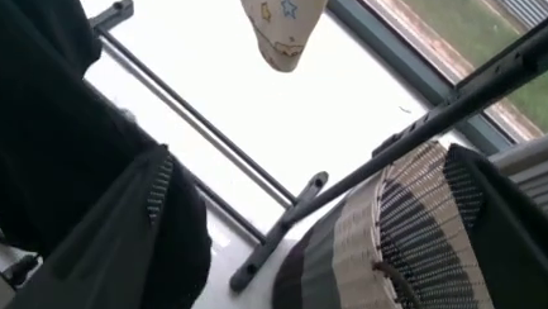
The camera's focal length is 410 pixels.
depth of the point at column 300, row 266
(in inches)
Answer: 34.9in from the camera.
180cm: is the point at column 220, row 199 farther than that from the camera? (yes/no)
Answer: No.
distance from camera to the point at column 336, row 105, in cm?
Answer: That's 131.4cm.
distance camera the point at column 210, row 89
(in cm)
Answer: 117.3cm from the camera.
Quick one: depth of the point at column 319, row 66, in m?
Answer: Approximately 1.351m.
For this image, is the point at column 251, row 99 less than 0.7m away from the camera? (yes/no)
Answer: No.
